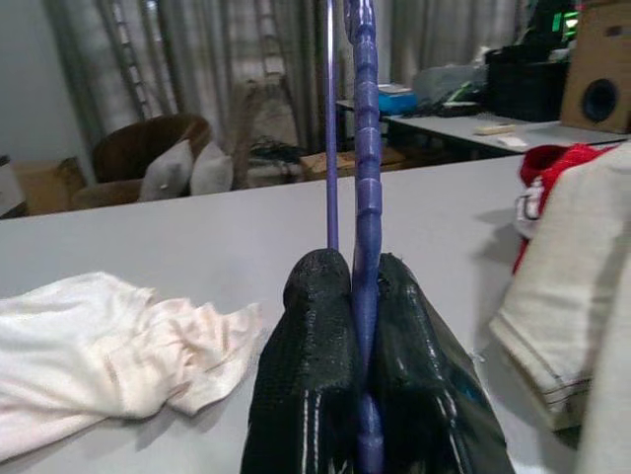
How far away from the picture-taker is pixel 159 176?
139.5 cm

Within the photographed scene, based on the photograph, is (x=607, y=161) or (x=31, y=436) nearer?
(x=31, y=436)

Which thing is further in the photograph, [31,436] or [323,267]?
[31,436]

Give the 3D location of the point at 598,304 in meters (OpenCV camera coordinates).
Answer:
(0.191, 0.045, 0.274)

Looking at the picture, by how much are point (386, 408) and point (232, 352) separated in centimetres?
28.7

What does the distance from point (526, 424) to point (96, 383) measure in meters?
0.292

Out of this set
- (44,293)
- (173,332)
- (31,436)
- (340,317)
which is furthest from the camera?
(44,293)

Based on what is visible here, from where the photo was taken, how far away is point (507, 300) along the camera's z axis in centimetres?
33.2

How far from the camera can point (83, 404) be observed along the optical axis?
0.277 m

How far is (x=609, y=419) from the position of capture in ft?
0.732

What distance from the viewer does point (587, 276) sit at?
292 millimetres

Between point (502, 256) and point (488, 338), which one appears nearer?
point (488, 338)

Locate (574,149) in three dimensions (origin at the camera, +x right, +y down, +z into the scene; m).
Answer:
(0.255, -0.089, 0.401)

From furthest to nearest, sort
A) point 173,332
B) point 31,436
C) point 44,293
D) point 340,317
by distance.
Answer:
point 44,293 > point 173,332 > point 31,436 > point 340,317

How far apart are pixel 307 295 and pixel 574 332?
265 mm

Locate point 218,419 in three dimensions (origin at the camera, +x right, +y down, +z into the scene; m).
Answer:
(-0.069, 0.123, 0.276)

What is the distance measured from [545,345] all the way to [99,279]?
0.442 metres

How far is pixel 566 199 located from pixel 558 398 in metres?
0.179

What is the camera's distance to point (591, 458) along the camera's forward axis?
8.57 inches

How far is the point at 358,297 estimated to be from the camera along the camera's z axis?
74 mm

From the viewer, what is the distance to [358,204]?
8.5cm

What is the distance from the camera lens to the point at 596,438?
0.221 m
